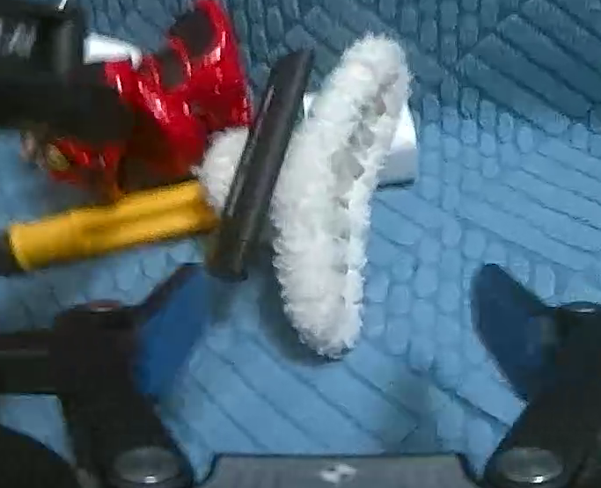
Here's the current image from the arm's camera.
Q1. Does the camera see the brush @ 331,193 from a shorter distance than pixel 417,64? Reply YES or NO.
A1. YES

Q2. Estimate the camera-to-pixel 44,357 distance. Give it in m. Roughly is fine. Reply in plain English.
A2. Pixel 44,357 sits about 0.09 meters away.

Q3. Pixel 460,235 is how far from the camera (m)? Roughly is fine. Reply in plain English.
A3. The camera is 0.25 meters from pixel 460,235.

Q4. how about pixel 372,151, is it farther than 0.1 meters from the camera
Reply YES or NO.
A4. YES

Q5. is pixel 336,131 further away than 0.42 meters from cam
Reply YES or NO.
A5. NO

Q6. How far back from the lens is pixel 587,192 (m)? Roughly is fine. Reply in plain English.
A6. 0.26 meters, roughly.

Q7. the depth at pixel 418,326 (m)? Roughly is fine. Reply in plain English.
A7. It's 0.23 meters away.

